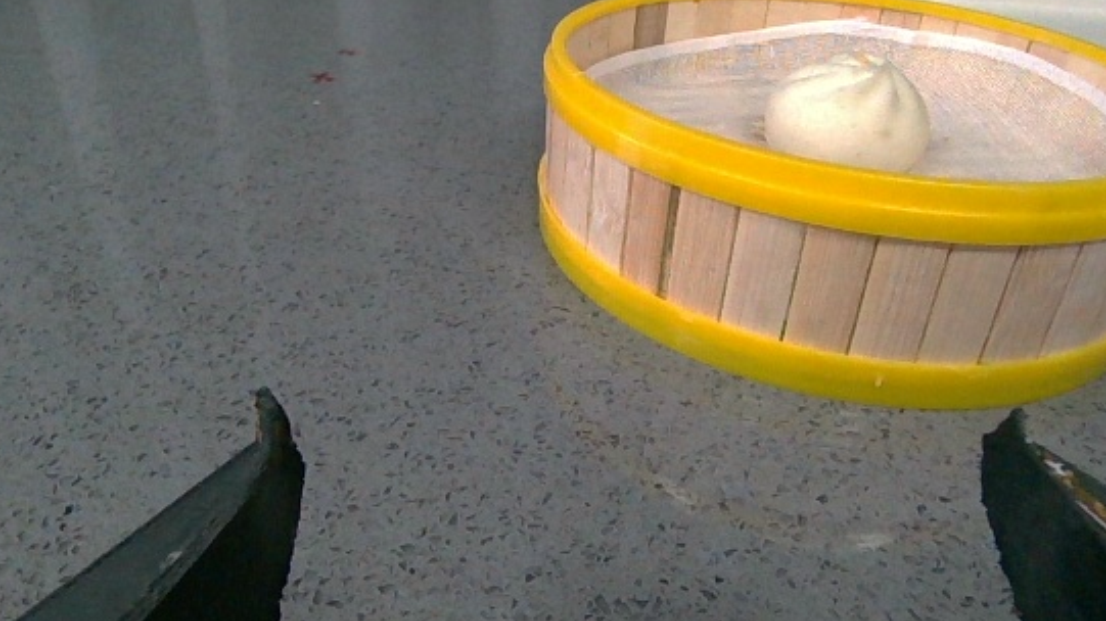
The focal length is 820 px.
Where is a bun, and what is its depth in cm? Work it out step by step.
Position in the image: (849, 117)
Endpoints: (771, 94), (928, 123)
Span in pixels = sqrt((928 - 771)^2 + (123 - 94)^2) = 160 px
True span ≈ 5.6 cm
Depth = focal length * true span / span in pixels = 820 * 5.6 / 160 = 28.7 cm
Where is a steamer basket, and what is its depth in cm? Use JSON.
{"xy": [828, 276], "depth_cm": 21.2}
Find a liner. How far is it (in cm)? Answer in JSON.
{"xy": [1053, 121], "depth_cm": 33.0}
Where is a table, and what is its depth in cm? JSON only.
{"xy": [217, 193], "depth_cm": 32.1}
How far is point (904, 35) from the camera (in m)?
0.375
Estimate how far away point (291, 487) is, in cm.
9.5
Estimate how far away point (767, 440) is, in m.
0.214
